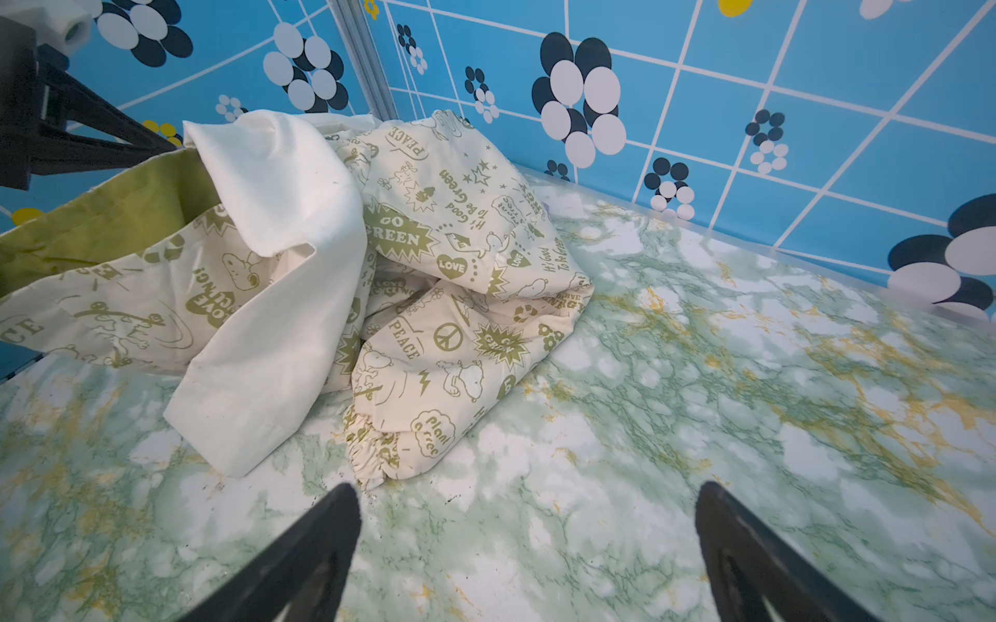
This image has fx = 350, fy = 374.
Give me the side offset to the cream printed cloth at (x=458, y=280), measured from the fingertips. (Unit: cm) Count right as positive.
=> -6
Determine the axial distance between the fingertips and the cream printed cloth at (x=458, y=280). (Unit: cm)
=> 25
